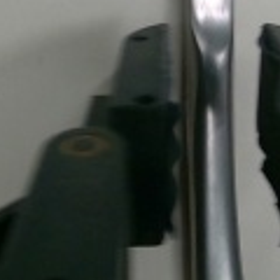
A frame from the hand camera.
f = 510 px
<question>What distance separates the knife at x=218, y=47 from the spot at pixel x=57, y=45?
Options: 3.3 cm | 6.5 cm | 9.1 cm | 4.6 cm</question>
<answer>3.3 cm</answer>
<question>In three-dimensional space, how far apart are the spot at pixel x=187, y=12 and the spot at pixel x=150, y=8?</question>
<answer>0.8 cm</answer>
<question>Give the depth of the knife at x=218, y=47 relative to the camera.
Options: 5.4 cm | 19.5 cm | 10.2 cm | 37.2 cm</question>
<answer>10.2 cm</answer>
